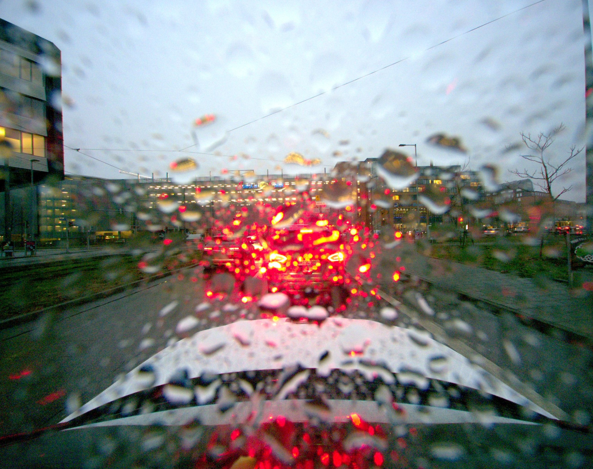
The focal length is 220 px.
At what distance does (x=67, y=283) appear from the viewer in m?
6.91

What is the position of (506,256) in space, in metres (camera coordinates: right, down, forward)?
(9.24, 1.04, 9.95)

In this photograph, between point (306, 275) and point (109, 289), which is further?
point (109, 289)

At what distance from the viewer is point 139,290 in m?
6.52

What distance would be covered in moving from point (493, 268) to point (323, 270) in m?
6.67

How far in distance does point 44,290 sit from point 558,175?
57.5ft

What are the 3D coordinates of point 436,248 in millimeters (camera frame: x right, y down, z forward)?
(9312, 1049, 15233)

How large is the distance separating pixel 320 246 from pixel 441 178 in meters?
15.0

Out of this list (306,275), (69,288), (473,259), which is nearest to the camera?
(306,275)

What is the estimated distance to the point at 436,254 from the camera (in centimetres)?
1167

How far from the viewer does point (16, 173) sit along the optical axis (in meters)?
22.9

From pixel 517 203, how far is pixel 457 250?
27206 millimetres

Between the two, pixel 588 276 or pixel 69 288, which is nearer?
pixel 588 276

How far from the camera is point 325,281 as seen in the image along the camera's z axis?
4790mm

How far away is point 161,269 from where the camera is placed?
385 inches

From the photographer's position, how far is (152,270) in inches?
366

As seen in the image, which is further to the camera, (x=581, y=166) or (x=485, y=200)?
(x=485, y=200)

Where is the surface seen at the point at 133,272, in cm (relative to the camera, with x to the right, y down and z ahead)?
(-671, 155, 888)

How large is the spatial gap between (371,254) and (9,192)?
3011 centimetres

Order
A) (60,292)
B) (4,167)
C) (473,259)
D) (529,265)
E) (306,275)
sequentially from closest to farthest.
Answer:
(306,275)
(60,292)
(529,265)
(473,259)
(4,167)

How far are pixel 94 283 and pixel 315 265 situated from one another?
6848 millimetres

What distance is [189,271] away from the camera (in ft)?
31.7

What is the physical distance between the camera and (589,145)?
4.96 metres
